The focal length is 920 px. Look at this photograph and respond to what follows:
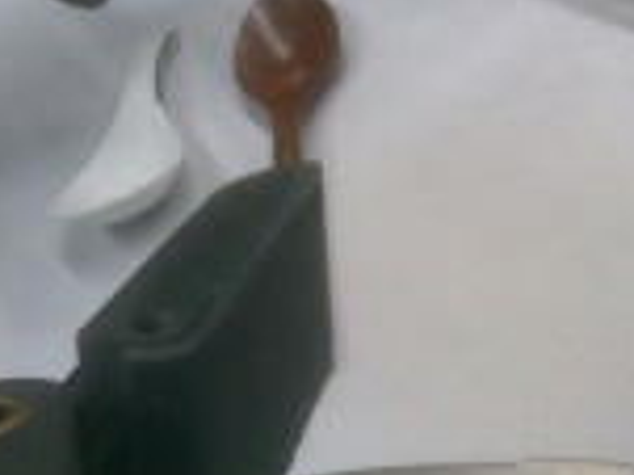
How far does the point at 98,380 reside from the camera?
0.075m

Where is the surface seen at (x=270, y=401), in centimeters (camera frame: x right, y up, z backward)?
(-0.4, -1.5, -8.8)

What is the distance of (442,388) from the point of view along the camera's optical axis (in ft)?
0.736

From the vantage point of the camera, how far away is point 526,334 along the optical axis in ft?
0.735

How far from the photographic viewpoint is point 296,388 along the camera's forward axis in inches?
3.71

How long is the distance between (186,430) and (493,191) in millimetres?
202

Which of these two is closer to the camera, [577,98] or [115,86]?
[577,98]

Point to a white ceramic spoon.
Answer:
(136,149)

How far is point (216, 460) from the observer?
0.248 ft

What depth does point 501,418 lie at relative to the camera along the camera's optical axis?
0.212 meters

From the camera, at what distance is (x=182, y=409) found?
72mm

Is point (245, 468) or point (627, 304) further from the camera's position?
point (627, 304)

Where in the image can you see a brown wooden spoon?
(283,56)

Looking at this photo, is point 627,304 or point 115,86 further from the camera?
point 115,86

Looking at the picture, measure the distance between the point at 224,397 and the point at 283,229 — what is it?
0.018 m

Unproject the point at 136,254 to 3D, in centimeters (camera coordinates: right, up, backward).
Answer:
(-5.5, -0.5, -31.1)

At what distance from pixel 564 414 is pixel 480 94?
5.00 inches

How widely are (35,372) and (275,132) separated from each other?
10.0cm

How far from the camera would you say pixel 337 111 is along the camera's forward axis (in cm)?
32.2
